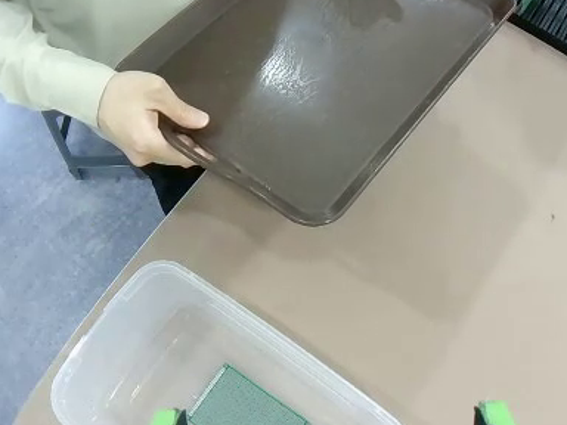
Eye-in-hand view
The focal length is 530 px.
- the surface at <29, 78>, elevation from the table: 21.9 centimetres
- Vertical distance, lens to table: 60.3 centimetres
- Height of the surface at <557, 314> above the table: 0.0 centimetres
